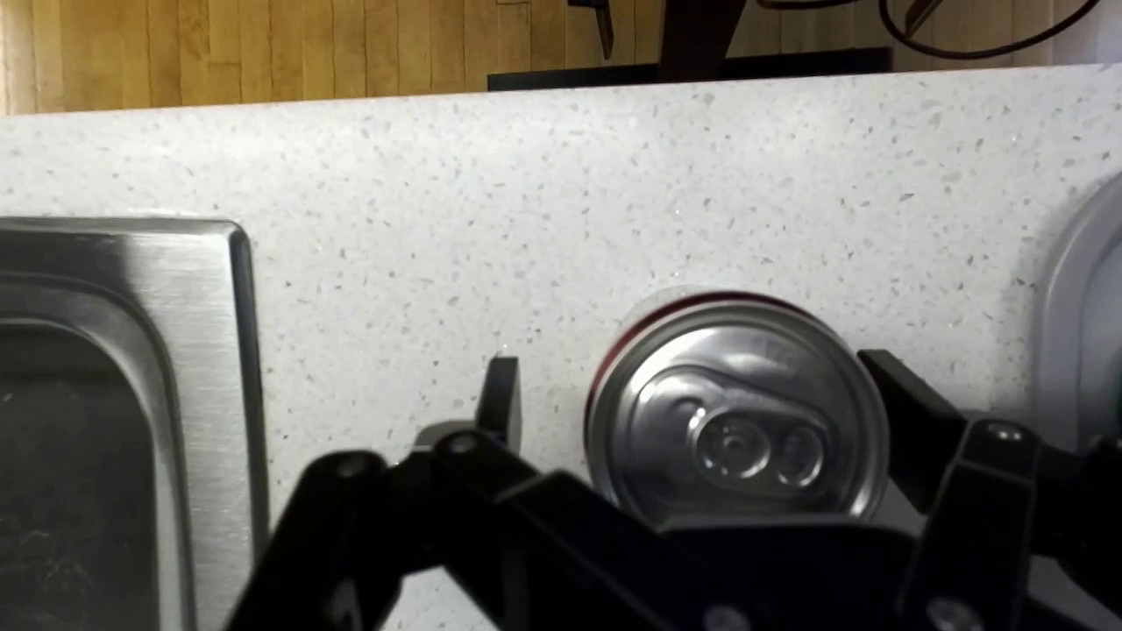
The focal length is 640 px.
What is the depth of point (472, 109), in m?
0.22
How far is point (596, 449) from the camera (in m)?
0.12
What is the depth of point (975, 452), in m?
0.11
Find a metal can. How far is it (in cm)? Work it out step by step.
Pixel: (738, 421)
Opposite edges: (585, 412), (879, 398)
Size in the image = √((879 − 585)² + (412 − 398)²) = 294 px
Actual size ≈ 5.5 cm
Depth = focal length × actual size / size in the image = 640 × 5.5 / 294 = 12.0 cm
